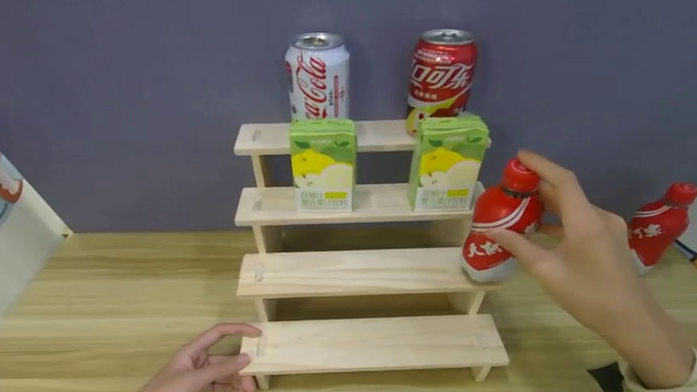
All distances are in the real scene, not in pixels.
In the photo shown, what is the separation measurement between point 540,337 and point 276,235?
40.5 cm

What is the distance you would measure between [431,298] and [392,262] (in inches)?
6.35

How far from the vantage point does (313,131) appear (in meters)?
0.394

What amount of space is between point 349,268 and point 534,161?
0.229m

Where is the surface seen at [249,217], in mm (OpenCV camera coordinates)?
(-110, 26, 446)

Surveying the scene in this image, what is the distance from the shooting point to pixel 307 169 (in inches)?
16.40

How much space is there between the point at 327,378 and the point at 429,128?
0.333 meters

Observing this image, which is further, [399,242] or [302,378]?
[399,242]

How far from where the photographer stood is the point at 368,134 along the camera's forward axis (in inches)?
19.45

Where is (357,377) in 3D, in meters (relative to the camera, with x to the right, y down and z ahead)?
(0.011, 0.238, 0.457)

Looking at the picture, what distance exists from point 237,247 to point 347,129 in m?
0.340

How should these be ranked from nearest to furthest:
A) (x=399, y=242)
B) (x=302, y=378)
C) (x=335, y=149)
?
1. (x=335, y=149)
2. (x=302, y=378)
3. (x=399, y=242)

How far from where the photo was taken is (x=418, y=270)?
1.492ft

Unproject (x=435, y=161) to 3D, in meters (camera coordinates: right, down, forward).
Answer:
(0.089, -0.038, 0.419)

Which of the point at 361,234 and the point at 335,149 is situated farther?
the point at 361,234

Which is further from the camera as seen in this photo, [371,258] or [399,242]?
[399,242]

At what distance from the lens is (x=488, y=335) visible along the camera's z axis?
1.492 ft

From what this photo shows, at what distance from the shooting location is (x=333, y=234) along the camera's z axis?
645 millimetres

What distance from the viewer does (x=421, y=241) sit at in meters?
0.634

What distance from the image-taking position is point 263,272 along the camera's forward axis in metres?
0.451

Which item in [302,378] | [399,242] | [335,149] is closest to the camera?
[335,149]

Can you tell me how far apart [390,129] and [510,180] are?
0.205 m

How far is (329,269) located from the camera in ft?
1.489
